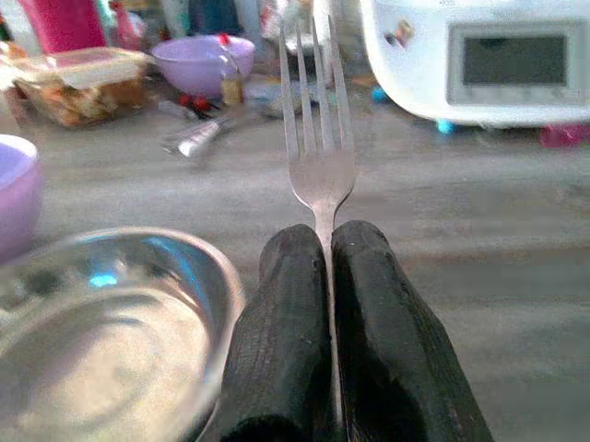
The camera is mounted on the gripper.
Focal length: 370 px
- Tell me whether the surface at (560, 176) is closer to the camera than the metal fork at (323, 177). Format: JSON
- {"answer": false}
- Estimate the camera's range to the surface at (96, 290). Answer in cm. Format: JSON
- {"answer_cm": 18.7}
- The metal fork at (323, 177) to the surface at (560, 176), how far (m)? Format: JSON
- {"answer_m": 0.262}
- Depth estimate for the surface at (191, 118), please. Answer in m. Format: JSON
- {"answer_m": 0.443}
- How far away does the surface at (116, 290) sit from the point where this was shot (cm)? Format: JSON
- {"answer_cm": 18.6}
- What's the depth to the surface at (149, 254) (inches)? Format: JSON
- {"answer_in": 7.5}
